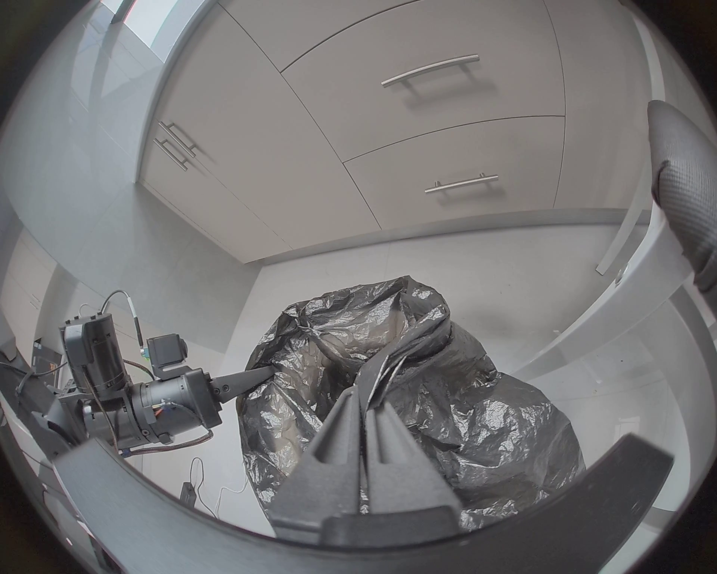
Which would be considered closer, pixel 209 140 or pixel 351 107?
pixel 351 107

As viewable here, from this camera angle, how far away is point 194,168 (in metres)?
0.419

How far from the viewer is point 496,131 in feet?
0.781

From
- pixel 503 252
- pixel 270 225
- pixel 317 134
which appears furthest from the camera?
pixel 270 225

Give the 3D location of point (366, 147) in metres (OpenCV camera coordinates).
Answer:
(0.017, -0.280, 0.339)

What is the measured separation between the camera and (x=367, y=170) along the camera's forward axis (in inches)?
15.19

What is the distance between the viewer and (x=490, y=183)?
0.332m

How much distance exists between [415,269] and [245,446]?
21.56 inches

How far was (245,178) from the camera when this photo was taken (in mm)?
448

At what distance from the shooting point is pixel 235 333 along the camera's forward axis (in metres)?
0.862

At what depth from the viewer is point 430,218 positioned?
464 millimetres

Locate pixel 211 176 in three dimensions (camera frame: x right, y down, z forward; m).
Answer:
(-0.441, -0.332, 0.449)

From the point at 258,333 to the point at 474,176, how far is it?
2.997 ft

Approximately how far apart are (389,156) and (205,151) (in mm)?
488

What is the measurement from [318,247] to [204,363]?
2.491 ft

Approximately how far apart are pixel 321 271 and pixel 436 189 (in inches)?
20.62

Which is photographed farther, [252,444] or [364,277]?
[364,277]

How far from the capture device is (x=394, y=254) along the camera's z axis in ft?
2.053

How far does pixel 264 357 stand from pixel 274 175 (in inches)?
17.60

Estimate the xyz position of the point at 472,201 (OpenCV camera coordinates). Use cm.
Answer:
(26.3, -19.8, 38.5)

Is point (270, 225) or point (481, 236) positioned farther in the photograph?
point (270, 225)

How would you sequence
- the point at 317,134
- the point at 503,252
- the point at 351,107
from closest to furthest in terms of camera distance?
1. the point at 351,107
2. the point at 317,134
3. the point at 503,252

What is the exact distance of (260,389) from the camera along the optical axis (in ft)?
0.607
